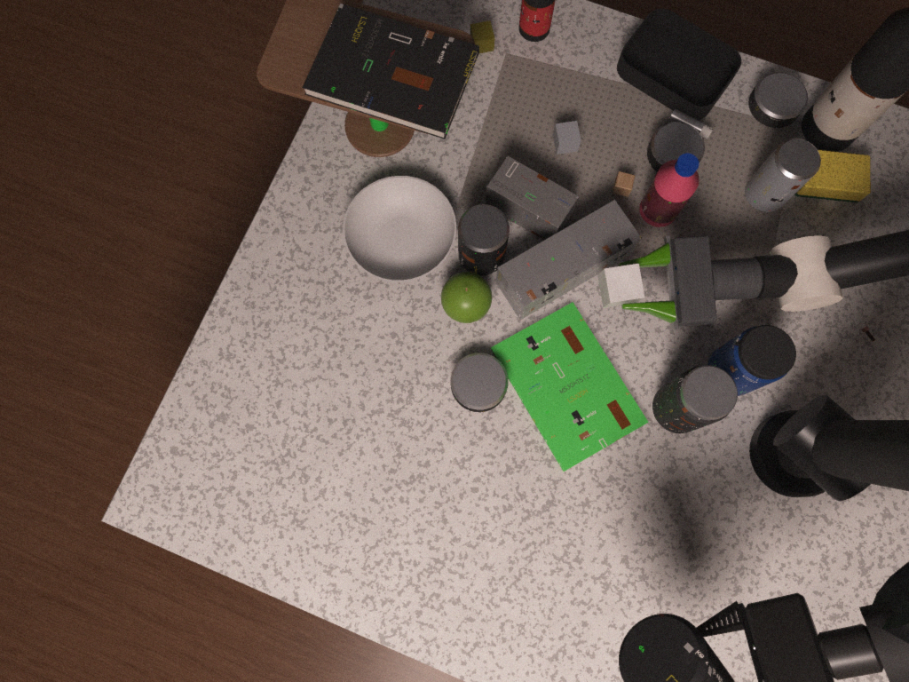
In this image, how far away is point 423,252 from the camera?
1.134 meters

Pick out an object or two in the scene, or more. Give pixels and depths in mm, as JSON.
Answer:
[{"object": "cube", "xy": [620, 285], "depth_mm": 980}, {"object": "jar", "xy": [695, 400], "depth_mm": 929}]

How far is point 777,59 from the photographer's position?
200.2 cm

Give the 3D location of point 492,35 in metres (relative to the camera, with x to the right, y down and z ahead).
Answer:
(0.062, -0.505, 1.190)

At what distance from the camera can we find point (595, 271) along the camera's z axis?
1092mm

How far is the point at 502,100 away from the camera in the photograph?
119.9cm

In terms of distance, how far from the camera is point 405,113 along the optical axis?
3.200 feet

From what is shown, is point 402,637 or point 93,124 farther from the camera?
point 93,124

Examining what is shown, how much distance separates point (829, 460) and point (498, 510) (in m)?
0.438

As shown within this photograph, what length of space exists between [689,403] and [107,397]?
4.785 feet

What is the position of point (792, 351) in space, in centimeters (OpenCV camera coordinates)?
(44.8, 1.4, 95.6)

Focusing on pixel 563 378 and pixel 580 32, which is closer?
pixel 563 378

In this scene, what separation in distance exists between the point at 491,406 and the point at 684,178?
423 mm

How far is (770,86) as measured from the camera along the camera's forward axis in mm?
1161

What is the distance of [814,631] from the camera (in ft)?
2.291

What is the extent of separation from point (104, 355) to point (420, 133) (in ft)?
3.652

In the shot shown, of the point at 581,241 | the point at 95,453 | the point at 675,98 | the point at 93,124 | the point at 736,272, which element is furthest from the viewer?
the point at 93,124

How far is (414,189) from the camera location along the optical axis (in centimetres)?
113.6
